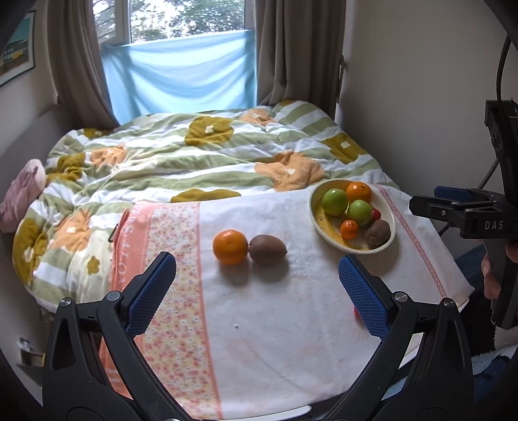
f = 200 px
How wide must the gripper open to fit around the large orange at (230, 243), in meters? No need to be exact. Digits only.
0.06
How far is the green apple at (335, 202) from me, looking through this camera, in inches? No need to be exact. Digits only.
14
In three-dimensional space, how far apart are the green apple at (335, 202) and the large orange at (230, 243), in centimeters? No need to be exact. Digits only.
21
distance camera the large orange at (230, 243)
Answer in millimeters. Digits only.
296
